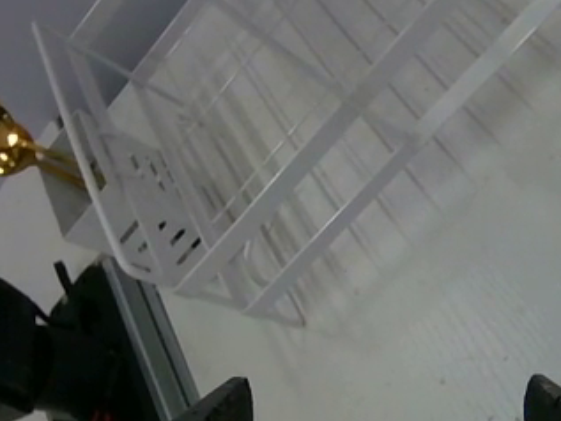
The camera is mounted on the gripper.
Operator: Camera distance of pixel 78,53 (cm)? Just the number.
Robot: 55.7
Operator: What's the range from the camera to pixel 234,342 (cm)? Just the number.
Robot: 49.7
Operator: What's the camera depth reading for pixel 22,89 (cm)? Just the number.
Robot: 73.0
